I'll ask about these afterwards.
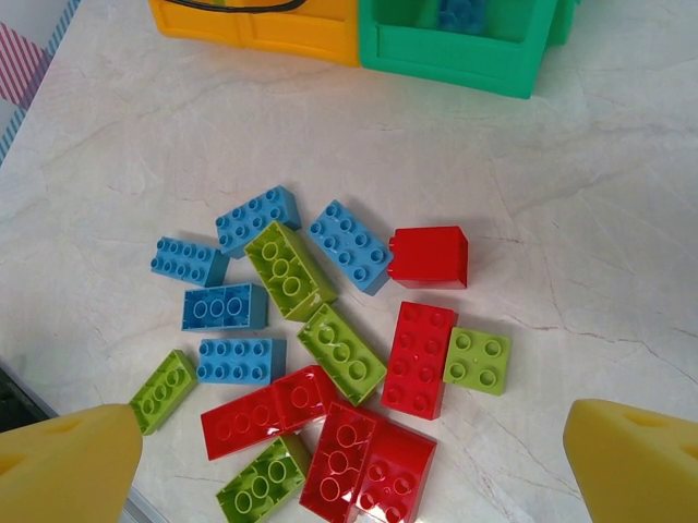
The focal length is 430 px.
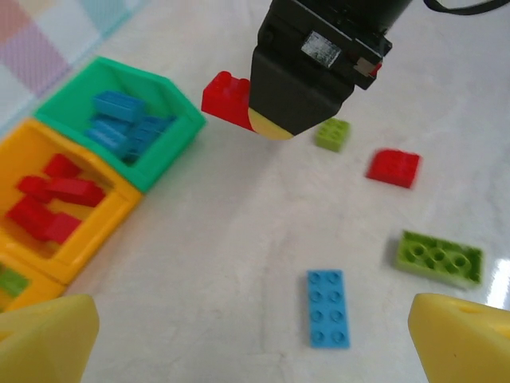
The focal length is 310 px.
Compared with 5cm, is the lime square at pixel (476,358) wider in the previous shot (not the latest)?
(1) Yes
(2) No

2

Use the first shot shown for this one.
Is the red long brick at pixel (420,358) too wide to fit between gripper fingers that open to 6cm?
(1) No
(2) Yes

1

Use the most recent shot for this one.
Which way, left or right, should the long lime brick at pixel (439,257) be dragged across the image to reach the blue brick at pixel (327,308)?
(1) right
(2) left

2

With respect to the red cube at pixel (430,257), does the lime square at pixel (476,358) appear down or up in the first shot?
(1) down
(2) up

1

